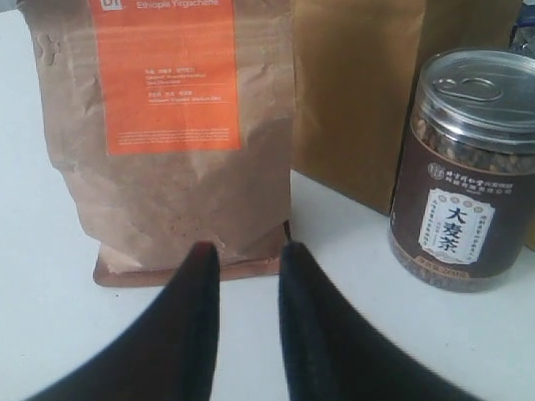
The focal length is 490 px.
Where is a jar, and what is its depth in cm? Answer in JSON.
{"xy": [482, 154], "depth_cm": 22.6}
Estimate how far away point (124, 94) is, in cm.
24.0
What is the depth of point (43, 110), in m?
0.243
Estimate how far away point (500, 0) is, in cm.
33.0
